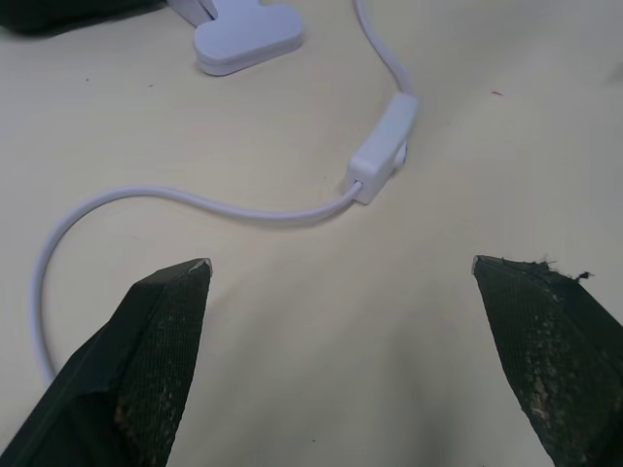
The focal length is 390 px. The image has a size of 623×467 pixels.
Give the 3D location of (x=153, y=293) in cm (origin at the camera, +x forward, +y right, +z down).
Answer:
(7.4, -3.1, 1.1)

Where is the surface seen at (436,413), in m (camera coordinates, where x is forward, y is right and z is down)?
(0.121, 0.040, 0.057)

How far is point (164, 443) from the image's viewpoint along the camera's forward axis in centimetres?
7.0

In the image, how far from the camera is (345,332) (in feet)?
0.46

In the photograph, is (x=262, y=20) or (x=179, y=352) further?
(x=262, y=20)

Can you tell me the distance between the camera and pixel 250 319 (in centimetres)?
14.1

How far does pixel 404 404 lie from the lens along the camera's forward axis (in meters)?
0.12

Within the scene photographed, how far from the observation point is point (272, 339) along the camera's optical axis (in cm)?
13.8

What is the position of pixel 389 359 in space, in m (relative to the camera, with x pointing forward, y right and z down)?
(0.134, 0.027, 0.044)

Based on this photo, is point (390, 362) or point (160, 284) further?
point (390, 362)

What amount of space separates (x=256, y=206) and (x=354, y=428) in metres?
0.10

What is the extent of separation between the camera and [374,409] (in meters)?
0.13

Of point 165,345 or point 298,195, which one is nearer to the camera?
point 165,345

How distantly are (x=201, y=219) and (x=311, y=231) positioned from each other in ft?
0.16

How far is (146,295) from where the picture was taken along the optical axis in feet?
0.24

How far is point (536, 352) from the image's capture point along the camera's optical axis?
7.5cm

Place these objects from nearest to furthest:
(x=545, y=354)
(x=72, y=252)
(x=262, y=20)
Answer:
1. (x=545, y=354)
2. (x=72, y=252)
3. (x=262, y=20)

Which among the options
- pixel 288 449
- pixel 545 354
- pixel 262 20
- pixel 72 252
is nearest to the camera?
pixel 545 354

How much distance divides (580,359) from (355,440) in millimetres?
78

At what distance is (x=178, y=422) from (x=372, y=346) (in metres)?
0.08

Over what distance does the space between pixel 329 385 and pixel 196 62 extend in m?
0.20

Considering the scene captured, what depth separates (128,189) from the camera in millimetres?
172

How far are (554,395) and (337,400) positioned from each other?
73mm
